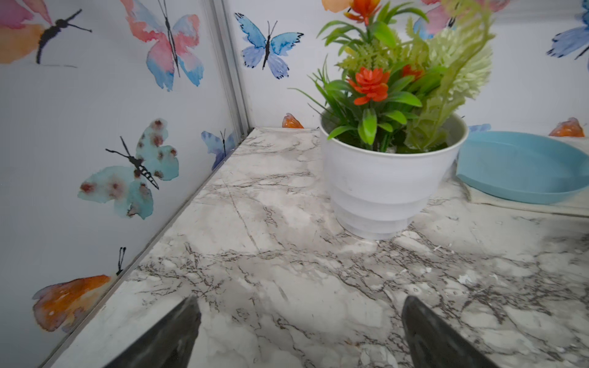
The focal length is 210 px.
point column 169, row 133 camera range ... 34.8 cm
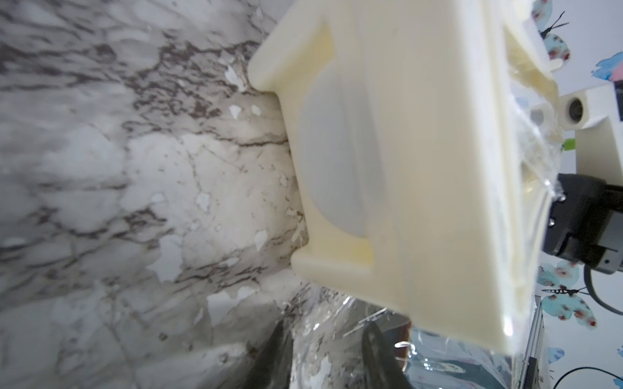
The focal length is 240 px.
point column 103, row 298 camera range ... 6.5 cm
